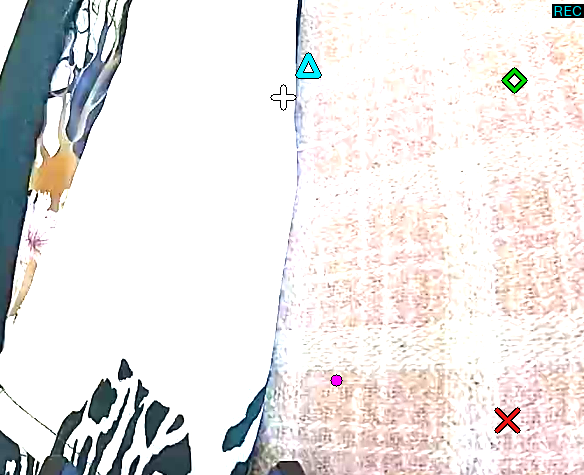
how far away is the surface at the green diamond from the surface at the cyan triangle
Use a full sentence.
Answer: The direct distance between the surface at the cyan triangle and the surface at the green diamond works out to 0.066 metres.
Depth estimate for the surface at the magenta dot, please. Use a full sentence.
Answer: Along the camera's viewing axis, the surface at the magenta dot is 0.121 metres out.
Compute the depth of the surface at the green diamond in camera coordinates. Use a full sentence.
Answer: From the viewpoint of this photo, the surface at the green diamond is 0.122 metres away.
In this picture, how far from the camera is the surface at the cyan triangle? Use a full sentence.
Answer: The camera depth at the surface at the cyan triangle is 0.164 metres.
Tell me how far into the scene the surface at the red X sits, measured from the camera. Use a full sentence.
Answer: The surface at the red X is at a depth of 0.096 metres.
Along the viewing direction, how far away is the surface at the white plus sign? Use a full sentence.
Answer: The camera depth at the surface at the white plus sign is 0.158 metres.
